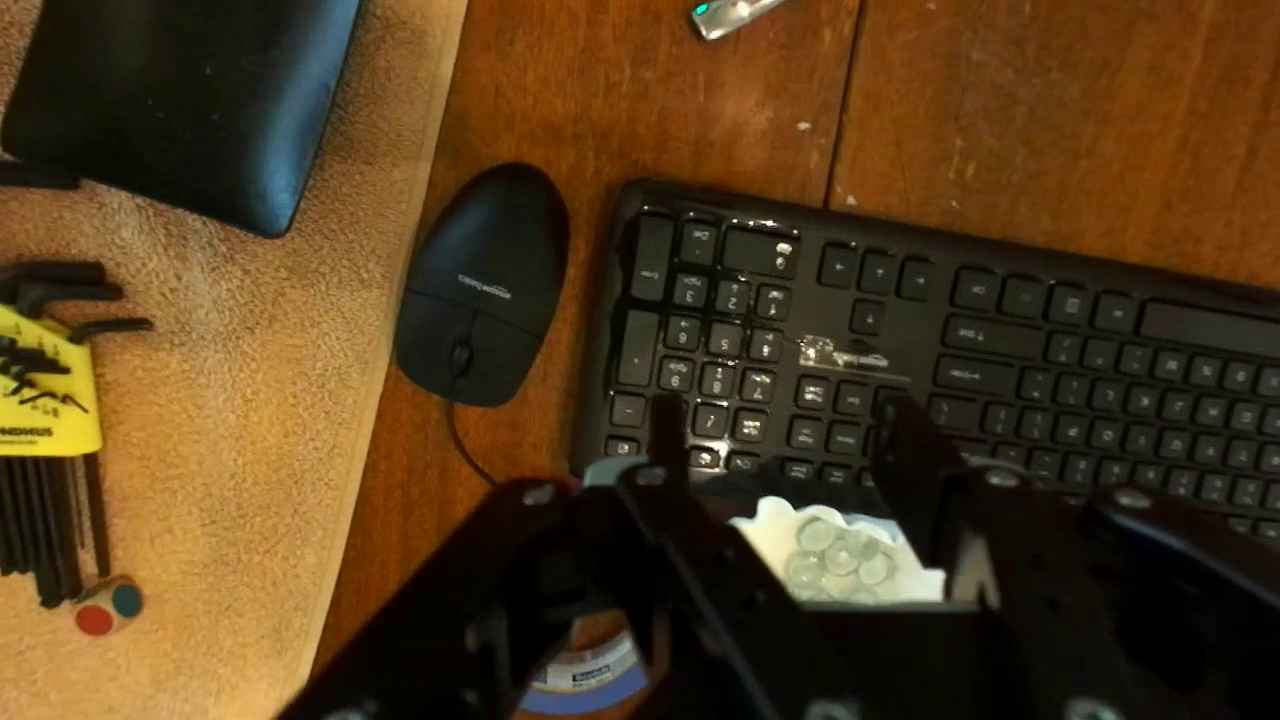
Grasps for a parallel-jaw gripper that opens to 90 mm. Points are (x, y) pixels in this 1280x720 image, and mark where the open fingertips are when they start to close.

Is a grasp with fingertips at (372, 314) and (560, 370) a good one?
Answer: Yes

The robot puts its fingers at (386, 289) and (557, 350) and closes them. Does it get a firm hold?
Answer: Yes

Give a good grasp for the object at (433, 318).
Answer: [[390, 249], [578, 316]]

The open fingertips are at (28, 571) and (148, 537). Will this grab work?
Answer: No

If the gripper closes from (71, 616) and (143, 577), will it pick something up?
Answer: Yes

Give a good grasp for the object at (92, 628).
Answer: [[54, 620], [169, 583]]

